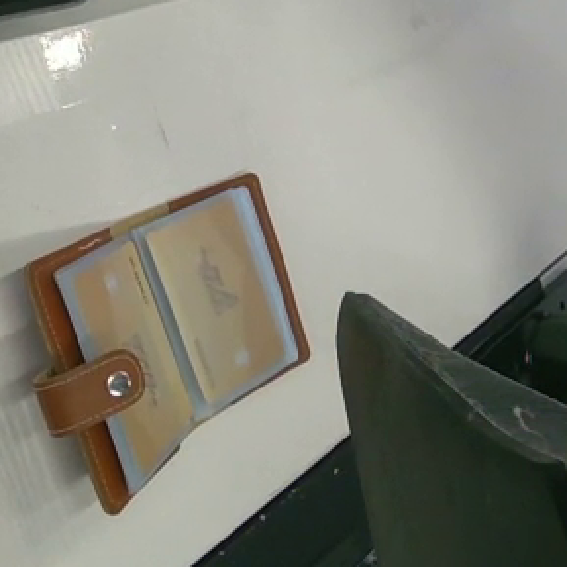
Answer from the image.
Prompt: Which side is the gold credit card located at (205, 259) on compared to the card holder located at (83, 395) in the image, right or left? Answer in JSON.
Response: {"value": "right"}

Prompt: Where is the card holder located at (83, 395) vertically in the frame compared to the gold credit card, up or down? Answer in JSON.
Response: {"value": "down"}

